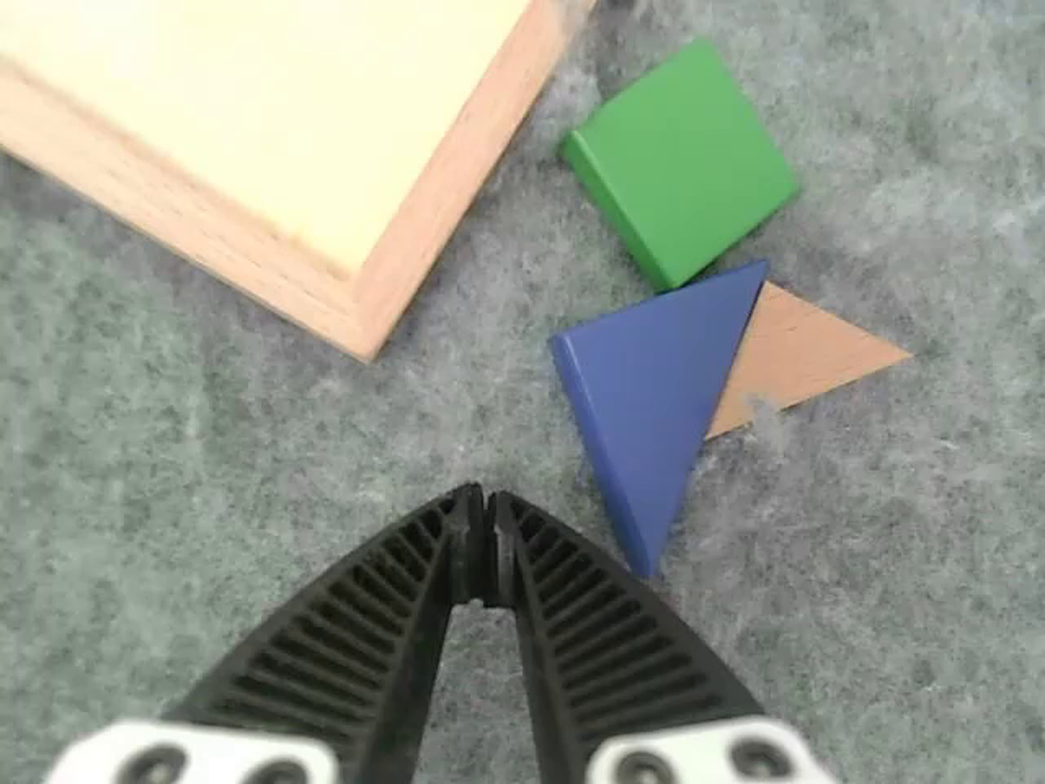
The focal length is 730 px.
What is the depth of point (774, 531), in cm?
15.3
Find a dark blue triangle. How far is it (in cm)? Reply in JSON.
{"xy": [652, 400], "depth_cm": 13.9}
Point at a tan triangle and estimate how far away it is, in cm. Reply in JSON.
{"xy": [809, 360], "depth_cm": 14.7}
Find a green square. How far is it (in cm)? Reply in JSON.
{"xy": [678, 155], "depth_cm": 14.3}
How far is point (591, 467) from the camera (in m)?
0.144
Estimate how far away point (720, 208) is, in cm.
14.5
